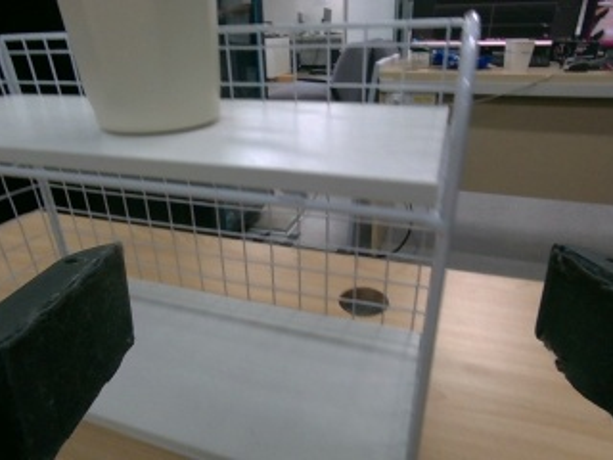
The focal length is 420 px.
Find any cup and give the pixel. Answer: (x=144, y=62)
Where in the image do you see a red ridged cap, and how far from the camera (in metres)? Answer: Red ridged cap not visible
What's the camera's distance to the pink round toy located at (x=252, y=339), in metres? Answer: Pink round toy not visible
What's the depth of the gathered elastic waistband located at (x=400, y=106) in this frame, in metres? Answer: No gathered elastic waistband in view
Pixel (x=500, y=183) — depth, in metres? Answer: About 1.51 m
